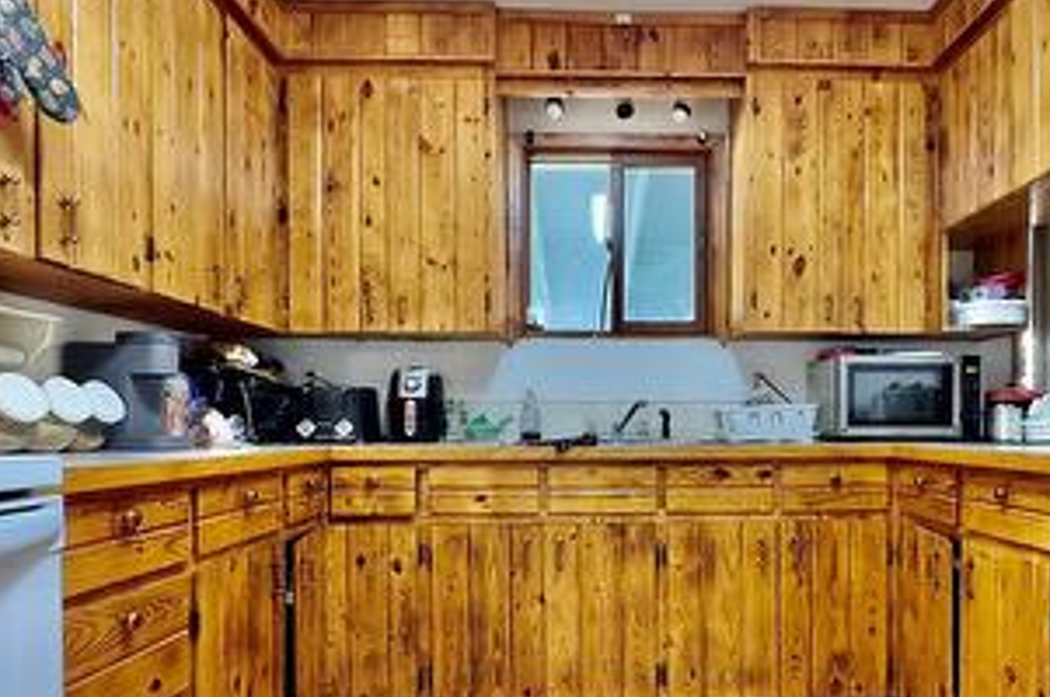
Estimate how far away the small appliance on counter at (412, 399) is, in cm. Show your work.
Edge pixels: (416, 365), (416, 442)
Physical size ≈ 29.4 cm
Size in pixels = 442 - 365 = 77 px
Focal length ≈ 840 px
Distance from the camera = focal length * physical size / size in pixels = 840 * 29.4 / 77 = 320.7 cm
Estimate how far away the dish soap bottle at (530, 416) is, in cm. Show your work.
Edge pixels: (528, 387), (530, 443)
Physical size ≈ 22.6 cm
Size in pixels = sqrt((530 - 528)^2 + (443 - 387)^2) = 56 px
Distance from the camera = focal length * physical size / size in pixels = 840 * 22.6 / 56 = 339.0 cm
